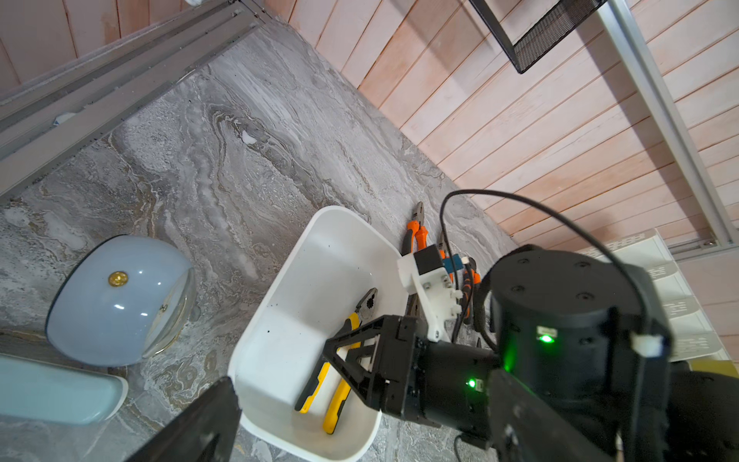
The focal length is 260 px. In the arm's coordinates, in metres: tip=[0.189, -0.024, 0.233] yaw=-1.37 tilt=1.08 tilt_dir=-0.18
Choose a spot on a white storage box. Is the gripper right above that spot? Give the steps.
White storage box: pixel (342, 258)
Where the gripper would land: (236, 383)
Offset right in the picture ≈ 0.116 m
Offset up in the picture ≈ 0.153 m
Picture right, in the arm's axes = (cos(yaw), sin(yaw)) = (cos(-1.37), sin(-1.37)) = (0.199, -0.980)
Picture up, in the arm's axes = (-sin(yaw), cos(yaw)) = (0.980, 0.199)
Move = offset right × picture right + offset up × picture up = 0.116 × (0.199, -0.980) + 0.153 × (0.980, 0.199) = (0.173, -0.083) m
New position = tip + move = (0.189, -0.024) + (0.173, -0.083) = (0.362, -0.107) m
Distance to move = √(0.173² + (-0.083)²) = 0.192 m
Lined up (within 0.02 m)? 0.192 ≥ 0.02, so no
